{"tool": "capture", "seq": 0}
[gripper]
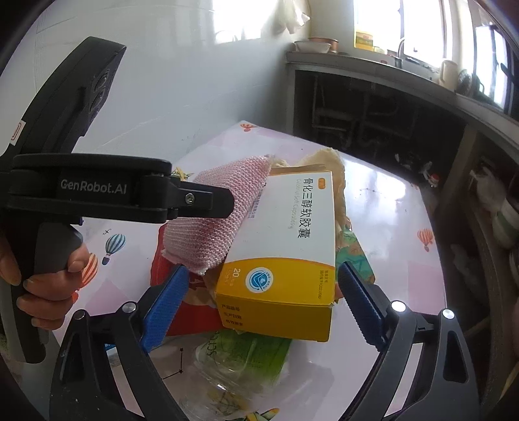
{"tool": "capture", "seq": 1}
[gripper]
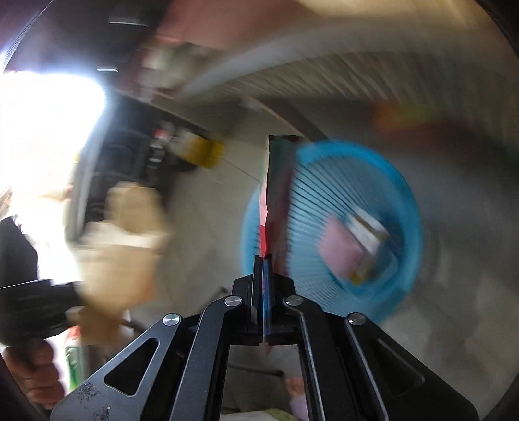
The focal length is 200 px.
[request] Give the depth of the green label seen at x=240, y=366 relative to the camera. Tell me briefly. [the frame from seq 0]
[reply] Around 10 cm.
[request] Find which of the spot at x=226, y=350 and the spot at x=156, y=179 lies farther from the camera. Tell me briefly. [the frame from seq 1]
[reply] I'd go with the spot at x=156, y=179.
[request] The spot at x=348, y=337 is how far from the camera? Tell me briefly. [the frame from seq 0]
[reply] Maybe 16 cm.
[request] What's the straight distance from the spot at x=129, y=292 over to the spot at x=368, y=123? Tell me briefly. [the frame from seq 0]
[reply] Somewhere around 143 cm.
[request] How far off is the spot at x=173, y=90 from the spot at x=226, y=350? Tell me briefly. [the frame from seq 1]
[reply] My estimate is 77 cm.
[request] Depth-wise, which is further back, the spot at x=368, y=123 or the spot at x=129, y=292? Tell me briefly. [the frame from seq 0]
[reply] The spot at x=368, y=123, by depth.
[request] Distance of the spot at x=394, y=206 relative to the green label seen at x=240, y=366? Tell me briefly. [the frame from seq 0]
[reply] Around 35 cm.
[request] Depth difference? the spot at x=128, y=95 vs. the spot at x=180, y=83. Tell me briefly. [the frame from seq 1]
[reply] It's 15 cm farther away.
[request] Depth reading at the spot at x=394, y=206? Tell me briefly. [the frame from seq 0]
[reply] Somewhere near 31 cm.
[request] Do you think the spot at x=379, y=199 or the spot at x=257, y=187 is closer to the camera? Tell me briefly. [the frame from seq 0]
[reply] The spot at x=257, y=187, I think.
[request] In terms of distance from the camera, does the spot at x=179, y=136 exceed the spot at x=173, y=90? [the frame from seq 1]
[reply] yes
